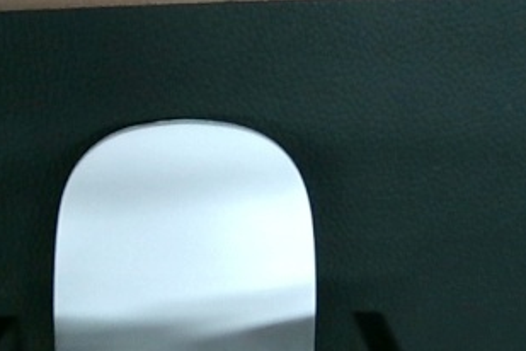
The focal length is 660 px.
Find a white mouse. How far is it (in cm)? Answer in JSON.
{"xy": [188, 283], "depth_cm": 15.0}
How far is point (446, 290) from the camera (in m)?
0.174
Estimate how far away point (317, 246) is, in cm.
16.8
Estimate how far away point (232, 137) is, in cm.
15.0
